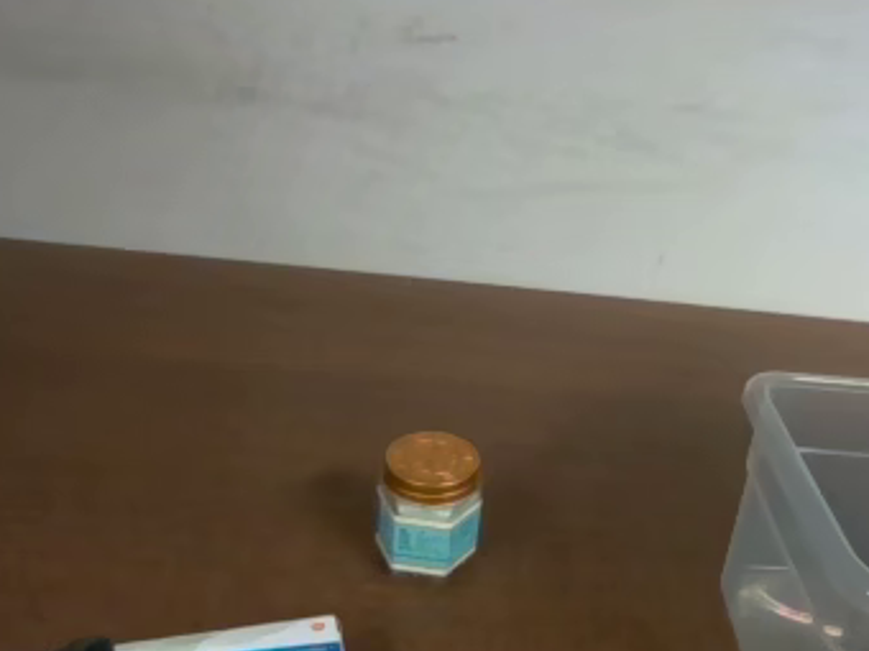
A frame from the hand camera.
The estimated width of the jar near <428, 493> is 1.6 in.
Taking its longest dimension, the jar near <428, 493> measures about 2.3 in.
